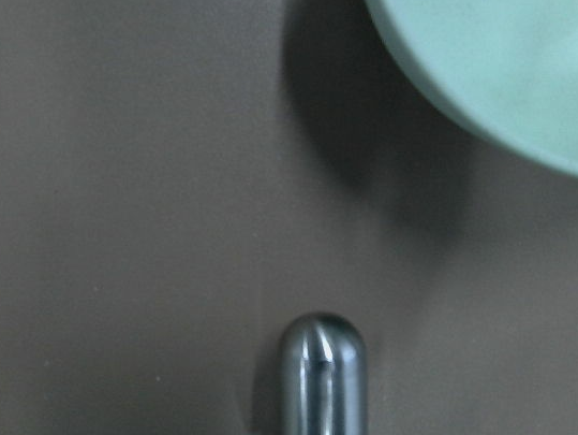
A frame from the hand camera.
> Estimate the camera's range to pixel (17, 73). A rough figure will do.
Maybe 15 cm.
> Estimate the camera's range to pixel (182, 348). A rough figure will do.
Maybe 16 cm.
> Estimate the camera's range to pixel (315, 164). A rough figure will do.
Maybe 16 cm.
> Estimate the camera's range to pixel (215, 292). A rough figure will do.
Maybe 16 cm.
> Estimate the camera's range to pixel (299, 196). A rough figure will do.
Maybe 16 cm.
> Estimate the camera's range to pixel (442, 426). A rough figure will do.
Maybe 18 cm.
